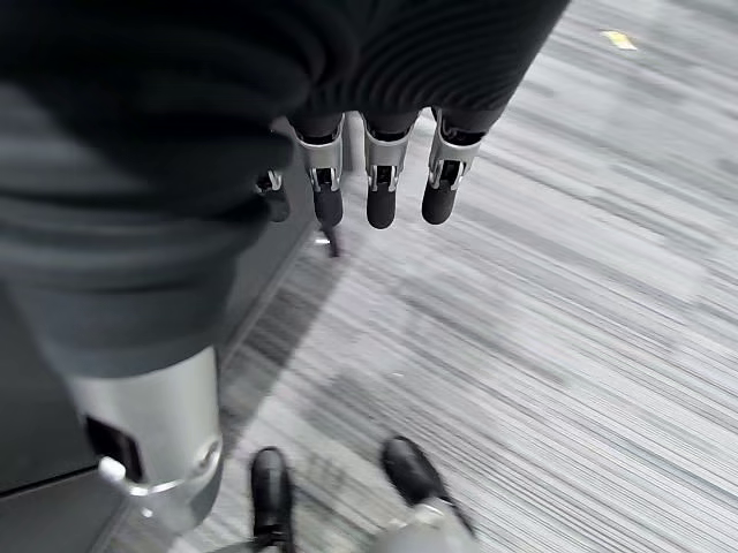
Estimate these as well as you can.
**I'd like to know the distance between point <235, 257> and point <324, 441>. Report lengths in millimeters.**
Straight line: 576 millimeters.

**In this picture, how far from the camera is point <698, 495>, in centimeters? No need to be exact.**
Roughly 52 centimeters from the viewpoint.

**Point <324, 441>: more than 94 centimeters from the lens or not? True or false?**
False

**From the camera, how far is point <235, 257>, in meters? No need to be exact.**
Depth: 0.07 meters.

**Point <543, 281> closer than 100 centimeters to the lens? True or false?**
True

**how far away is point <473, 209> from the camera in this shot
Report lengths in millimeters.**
Maybe 680 millimeters.

